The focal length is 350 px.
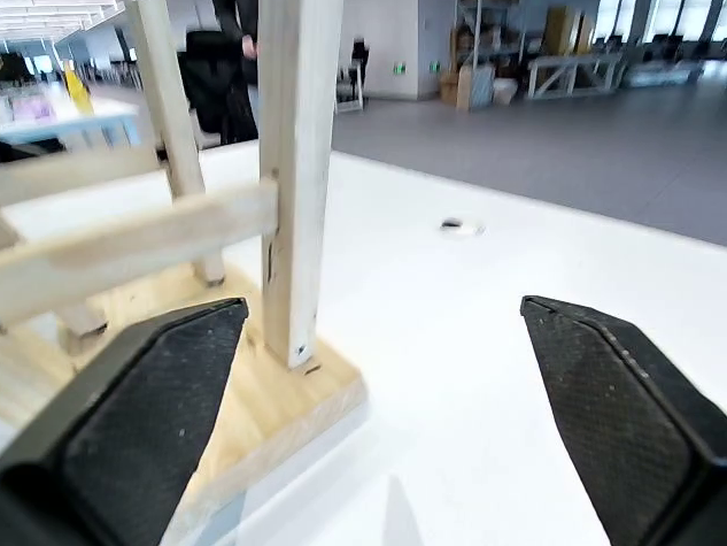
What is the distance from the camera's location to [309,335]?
0.725 feet

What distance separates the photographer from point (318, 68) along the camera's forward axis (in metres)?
0.15

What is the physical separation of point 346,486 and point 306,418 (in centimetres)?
4.3

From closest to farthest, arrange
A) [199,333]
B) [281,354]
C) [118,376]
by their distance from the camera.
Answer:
[118,376] < [199,333] < [281,354]

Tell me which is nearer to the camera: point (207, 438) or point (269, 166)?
point (207, 438)

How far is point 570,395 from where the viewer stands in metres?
0.07

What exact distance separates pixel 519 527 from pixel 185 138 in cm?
31.4

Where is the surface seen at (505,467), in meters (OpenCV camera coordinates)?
(0.079, 0.107, 0.186)

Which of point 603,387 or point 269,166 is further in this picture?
point 269,166

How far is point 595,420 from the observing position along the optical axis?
64 mm

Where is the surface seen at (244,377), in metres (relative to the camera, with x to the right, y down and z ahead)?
(-0.077, 0.068, 0.227)

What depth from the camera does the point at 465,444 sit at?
0.657 ft

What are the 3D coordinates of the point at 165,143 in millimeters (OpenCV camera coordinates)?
(-141, -92, 260)

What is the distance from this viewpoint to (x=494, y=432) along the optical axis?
0.20 metres

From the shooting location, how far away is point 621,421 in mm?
58

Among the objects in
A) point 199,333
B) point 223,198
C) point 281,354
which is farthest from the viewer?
point 281,354

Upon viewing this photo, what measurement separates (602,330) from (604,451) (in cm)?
2.2

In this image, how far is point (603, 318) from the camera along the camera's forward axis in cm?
7.1

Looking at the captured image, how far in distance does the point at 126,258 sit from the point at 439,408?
19.0cm

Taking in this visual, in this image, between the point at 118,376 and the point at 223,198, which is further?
the point at 223,198

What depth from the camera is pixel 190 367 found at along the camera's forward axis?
0.07 m

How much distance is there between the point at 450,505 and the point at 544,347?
0.435 ft
